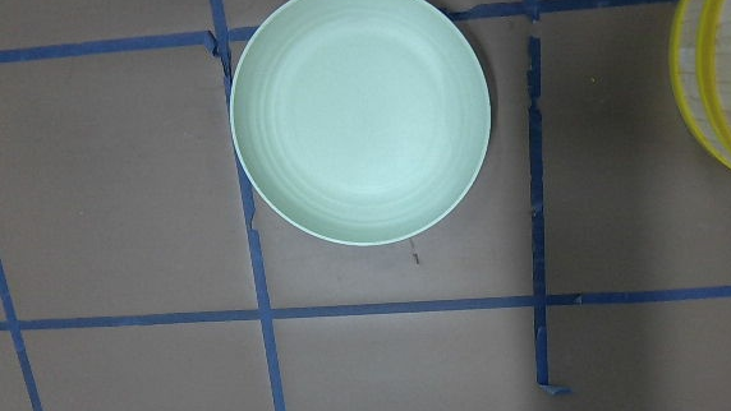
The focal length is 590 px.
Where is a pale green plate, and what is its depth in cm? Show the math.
Pixel: (362, 112)
Edge pixels: (267, 20), (453, 206)
Size in pixels = √((453 − 267)² + (206 − 20)²) = 263 px
True size ≈ 19.8 cm
Distance = focal length × true size ÷ size in pixels = 590 × 19.8 ÷ 263 = 44.4 cm
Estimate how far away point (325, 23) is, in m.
0.46
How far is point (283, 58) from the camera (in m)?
0.46
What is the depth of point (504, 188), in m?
0.49
